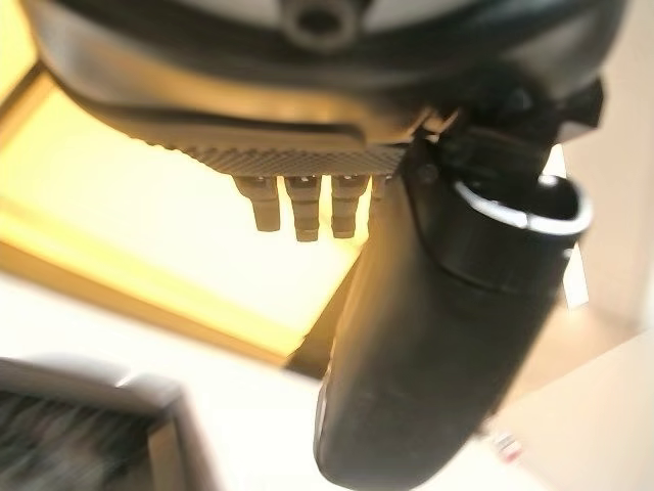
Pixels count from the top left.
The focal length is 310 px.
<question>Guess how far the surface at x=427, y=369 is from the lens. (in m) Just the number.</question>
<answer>0.066</answer>
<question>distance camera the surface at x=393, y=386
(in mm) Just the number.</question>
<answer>71</answer>
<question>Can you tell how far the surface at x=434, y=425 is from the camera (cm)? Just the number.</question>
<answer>7.6</answer>
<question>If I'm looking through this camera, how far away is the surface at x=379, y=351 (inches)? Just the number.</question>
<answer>2.7</answer>
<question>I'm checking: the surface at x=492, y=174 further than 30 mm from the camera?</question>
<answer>Yes.</answer>
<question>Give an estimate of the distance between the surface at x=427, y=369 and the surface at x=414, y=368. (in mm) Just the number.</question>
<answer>3</answer>
